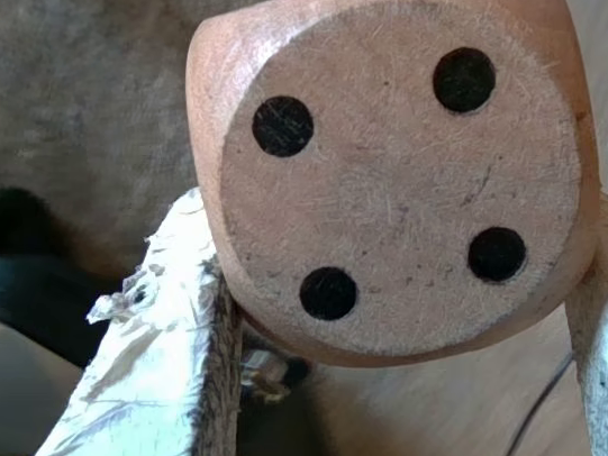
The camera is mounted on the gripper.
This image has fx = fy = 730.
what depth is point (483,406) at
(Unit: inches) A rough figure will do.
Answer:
Roughly 26 inches.
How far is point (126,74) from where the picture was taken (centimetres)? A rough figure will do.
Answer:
Roughly 60 centimetres.
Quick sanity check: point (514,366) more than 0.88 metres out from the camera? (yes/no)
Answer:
No.
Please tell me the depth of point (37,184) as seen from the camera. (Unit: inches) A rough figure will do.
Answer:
Roughly 25 inches.
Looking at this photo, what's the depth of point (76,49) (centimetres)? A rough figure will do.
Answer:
Roughly 59 centimetres.
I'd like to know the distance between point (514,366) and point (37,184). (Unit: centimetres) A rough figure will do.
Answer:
Roughly 45 centimetres.
